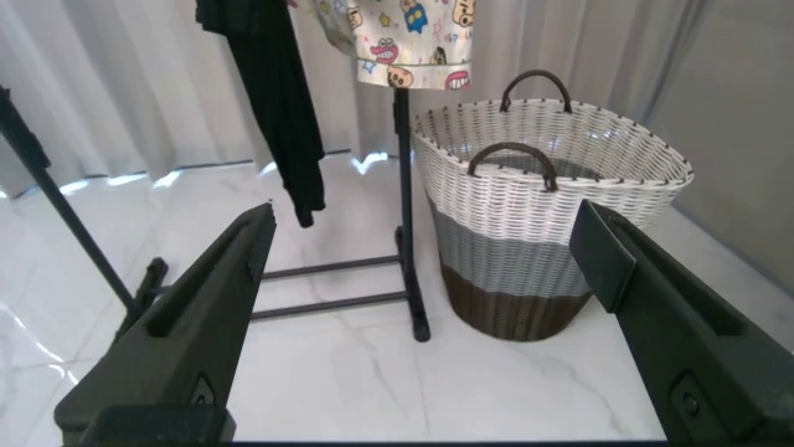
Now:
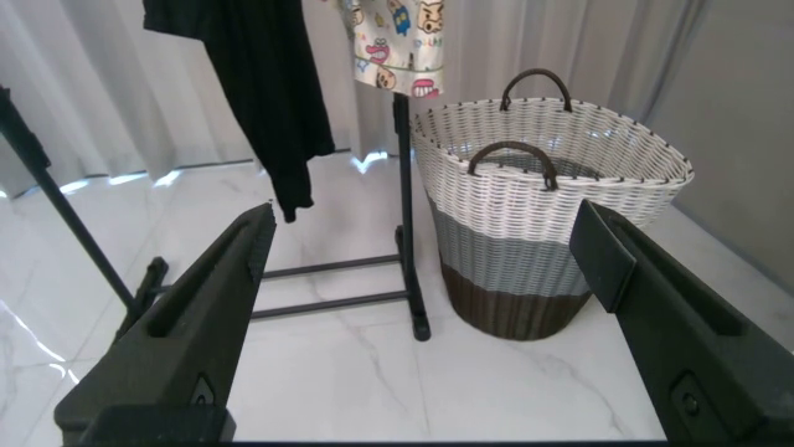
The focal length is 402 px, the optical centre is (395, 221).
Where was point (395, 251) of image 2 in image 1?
[395, 252]
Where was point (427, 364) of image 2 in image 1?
[427, 365]
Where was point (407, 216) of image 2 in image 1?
[407, 217]
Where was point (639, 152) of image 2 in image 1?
[639, 153]
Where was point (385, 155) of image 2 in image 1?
[385, 156]
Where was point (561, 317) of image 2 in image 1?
[560, 318]
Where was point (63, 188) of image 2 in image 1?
[63, 188]
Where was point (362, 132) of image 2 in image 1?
[362, 133]
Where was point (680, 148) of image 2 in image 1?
[679, 150]
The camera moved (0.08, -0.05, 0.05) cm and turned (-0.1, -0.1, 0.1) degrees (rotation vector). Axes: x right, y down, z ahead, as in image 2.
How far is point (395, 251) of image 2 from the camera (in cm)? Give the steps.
Same point in image 1: (395, 252)
Lens distortion: small
Corrected for the turn = (395, 252) rotated by (0.1, 0.1, -0.1) degrees = (396, 251)
Parallax in x = 396 - 395 = 1 px, too small to triangulate
Depth by eye ≈ 119.8 cm
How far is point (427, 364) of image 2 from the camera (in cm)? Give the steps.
Same point in image 1: (427, 365)
Lens distortion: small
Corrected for the turn = (427, 365) rotated by (0.1, 0.1, -0.1) degrees = (428, 364)
Parallax in x = 428 - 427 = 1 px, too small to triangulate
Depth by eye ≈ 89.8 cm
